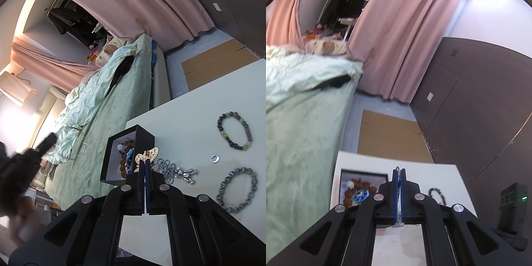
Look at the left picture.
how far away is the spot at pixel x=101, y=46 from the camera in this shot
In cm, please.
about 181.5 cm

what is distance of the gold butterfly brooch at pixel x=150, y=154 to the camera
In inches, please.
about 5.2 in

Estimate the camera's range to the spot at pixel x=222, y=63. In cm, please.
about 70.5 cm

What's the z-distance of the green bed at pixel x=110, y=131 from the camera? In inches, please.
about 19.4 in

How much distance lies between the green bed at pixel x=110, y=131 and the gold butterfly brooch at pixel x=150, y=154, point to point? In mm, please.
about 377 mm

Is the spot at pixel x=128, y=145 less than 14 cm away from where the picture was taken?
no

